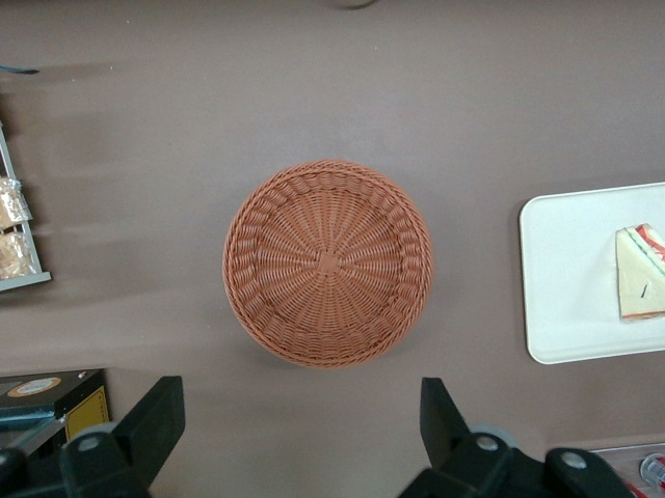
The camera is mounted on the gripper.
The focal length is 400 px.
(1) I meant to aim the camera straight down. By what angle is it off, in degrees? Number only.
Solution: 5
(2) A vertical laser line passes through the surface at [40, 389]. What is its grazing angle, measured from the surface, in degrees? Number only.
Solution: 0
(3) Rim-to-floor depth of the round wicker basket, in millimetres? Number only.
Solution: 47
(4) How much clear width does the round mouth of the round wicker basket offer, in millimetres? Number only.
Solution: 275
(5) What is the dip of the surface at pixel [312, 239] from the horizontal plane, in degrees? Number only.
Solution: 3
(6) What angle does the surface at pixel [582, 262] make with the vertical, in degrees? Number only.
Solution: 90
